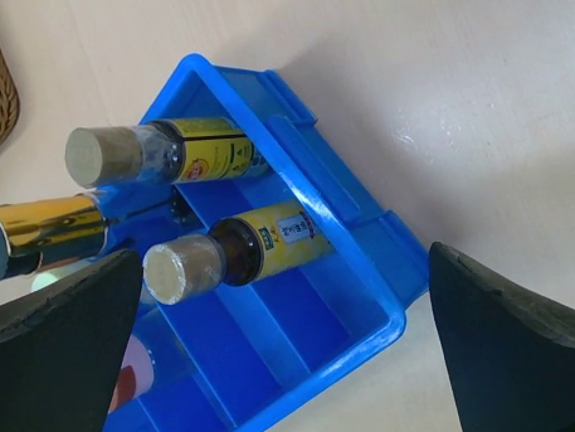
How far is the spot at pixel [554, 207] from the spot at pixel [531, 160]? Give it in centimetres. 2.9 cm.
how far is it the spot at pixel [321, 64] to the spot at pixel [261, 282]
Give it in centimetres. 15.2 cm.
I need to know: is the spot at pixel [554, 207] nearer the camera than the spot at pixel [321, 64] is? Yes or no? Yes.
Quick one: depth of the spot at pixel [288, 159]? Give it in centimetres. 26.3 cm.
Guess how far the spot at pixel [565, 181] is from the lens. Give it in centimetres. 26.7 cm.
In this photo, does the spot at pixel [98, 228] lie less than 20 cm from the point the shot was taken from? Yes or no? No.
What's the depth of the spot at pixel [261, 282] in this frame? Give it in centimetres. 33.2 cm.
Estimate the distance between the camera and the spot at pixel [531, 160]. Give it in centimetres. 27.4 cm.
